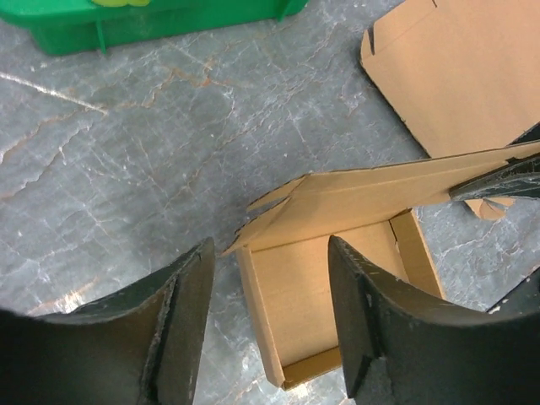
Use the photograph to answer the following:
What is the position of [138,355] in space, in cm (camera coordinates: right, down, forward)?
(-2.8, 3.1, 6.7)

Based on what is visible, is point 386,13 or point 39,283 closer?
point 39,283

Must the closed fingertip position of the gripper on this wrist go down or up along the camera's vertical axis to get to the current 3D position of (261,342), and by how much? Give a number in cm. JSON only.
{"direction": "down", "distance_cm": 6.4}

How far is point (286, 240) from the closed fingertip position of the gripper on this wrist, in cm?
7.4

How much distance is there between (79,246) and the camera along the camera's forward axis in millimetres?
214

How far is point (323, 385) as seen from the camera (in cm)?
25.7

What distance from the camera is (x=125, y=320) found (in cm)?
6.2

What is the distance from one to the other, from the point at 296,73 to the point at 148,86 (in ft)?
0.424

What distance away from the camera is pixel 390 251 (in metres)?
0.262

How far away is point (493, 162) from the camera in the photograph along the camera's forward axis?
0.553 feet

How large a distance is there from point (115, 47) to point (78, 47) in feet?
0.085

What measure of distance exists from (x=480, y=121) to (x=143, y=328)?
425mm

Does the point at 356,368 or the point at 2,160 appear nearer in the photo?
the point at 356,368

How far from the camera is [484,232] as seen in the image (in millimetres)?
352

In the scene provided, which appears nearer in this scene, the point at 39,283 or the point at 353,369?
the point at 353,369

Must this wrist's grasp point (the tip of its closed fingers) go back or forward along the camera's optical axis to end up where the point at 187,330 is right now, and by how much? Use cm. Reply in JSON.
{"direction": "back", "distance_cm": 4.7}

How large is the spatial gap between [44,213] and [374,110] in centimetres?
28.8

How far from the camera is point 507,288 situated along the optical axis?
0.349 metres

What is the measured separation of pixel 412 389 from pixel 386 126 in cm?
29.7

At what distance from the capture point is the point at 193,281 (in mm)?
110

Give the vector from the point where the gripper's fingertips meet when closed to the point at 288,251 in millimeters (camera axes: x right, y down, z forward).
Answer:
(12, 15, 88)

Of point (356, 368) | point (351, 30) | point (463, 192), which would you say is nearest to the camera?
point (356, 368)

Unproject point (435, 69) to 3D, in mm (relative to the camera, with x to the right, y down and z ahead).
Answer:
(180, -149, 367)

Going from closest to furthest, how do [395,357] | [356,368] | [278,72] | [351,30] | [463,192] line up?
[395,357] < [356,368] < [463,192] < [278,72] < [351,30]

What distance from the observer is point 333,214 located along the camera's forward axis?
19.0 cm

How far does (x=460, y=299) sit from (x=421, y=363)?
315mm

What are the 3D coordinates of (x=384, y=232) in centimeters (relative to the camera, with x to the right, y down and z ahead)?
(8.7, 2.3, 26.3)
